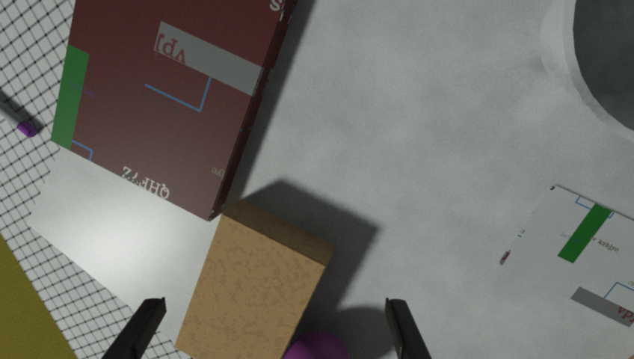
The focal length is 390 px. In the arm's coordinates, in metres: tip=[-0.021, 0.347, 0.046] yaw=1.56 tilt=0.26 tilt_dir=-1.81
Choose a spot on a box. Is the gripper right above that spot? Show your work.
Box: pixel (252, 286)
Where the gripper would land: (338, 200)
Error right in the image ≈ -0.045 m
Error up in the image ≈ -0.049 m
Image right, in the arm's axes = (cos(yaw), sin(yaw)) = (cos(1.56), sin(1.56)) = (0.011, 1.000)
Image up, in the arm's axes = (-sin(yaw), cos(yaw)) = (-1.000, 0.011)
Move = error right × image right + error up × image up = -0.045 × (0.011, 1.000) + (-0.049) × (-1.000, 0.011) = (0.049, -0.046) m
New position = tip + move = (-0.021, 0.347) + (0.049, -0.046) = (0.028, 0.301) m
Distance to move = √(0.049² + (-0.046)²) = 0.067 m
Lined up (within 0.02 m)? 0.067 ≥ 0.02, so no
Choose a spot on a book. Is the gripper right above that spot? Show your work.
Book: pixel (168, 90)
Where the gripper would land: (338, 200)
Error right in the image ≈ -0.100 m
Error up in the image ≈ 0.063 m
Image right, in the arm's axes = (cos(yaw), sin(yaw)) = (cos(1.56), sin(1.56)) = (0.011, 1.000)
Image up, in the arm's axes = (-sin(yaw), cos(yaw)) = (-1.000, 0.011)
Move = error right × image right + error up × image up = -0.100 × (0.011, 1.000) + 0.063 × (-1.000, 0.011) = (-0.064, -0.099) m
New position = tip + move = (-0.021, 0.347) + (-0.064, -0.099) = (-0.085, 0.248) m
Distance to move = √((-0.064)² + (-0.099)²) = 0.118 m
Lined up (within 0.02 m)? 0.118 ≥ 0.02, so no
